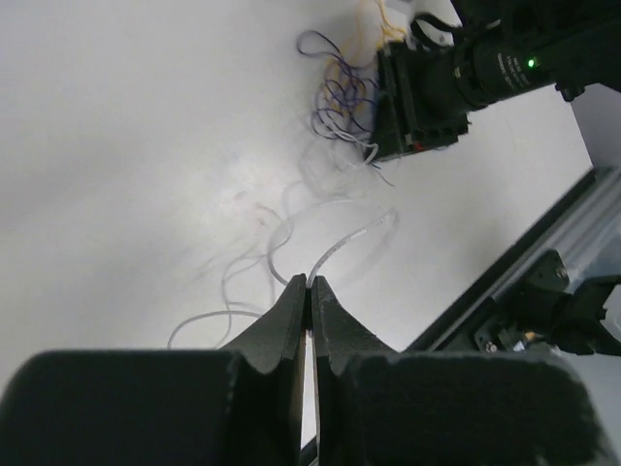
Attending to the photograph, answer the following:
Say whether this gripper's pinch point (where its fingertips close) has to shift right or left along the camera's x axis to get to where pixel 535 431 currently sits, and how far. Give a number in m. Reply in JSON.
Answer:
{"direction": "right", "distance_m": 0.020}

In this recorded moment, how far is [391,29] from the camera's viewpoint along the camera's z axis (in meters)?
0.434

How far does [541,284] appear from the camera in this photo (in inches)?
21.07

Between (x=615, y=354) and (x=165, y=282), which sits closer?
(x=165, y=282)

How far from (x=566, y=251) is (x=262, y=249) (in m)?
0.472

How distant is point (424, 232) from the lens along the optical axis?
45.8 centimetres

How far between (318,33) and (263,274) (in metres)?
0.259

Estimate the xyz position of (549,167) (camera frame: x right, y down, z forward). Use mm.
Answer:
(345, -100, 537)

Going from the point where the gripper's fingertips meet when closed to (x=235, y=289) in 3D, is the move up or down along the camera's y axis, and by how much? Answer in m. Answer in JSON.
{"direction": "down", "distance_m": 0.034}

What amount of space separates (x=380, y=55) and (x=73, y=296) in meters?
0.354

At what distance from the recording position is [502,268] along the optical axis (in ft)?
1.709

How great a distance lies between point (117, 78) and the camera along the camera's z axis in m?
0.336

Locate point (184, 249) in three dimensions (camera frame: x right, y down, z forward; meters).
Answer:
(-0.116, 0.010, 0.363)

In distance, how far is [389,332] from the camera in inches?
17.92

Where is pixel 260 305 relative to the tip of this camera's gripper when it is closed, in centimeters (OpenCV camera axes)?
(-4.7, 5.2, 24.5)

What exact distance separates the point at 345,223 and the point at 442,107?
15.3 centimetres

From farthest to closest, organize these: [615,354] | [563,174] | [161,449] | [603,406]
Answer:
[603,406] → [563,174] → [615,354] → [161,449]

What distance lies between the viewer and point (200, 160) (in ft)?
1.195

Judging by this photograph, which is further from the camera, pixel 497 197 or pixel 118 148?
pixel 497 197

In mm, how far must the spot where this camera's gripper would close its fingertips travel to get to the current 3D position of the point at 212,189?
245

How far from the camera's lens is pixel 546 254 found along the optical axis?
21.41 inches

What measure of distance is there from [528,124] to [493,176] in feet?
0.328

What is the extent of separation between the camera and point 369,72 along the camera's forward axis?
42.6 centimetres

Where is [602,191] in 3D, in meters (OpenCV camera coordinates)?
(0.472, -0.074, 0.602)

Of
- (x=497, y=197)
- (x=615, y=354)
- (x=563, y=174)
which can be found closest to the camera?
(x=615, y=354)

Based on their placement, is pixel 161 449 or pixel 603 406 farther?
pixel 603 406

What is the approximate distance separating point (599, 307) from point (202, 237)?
43.9cm
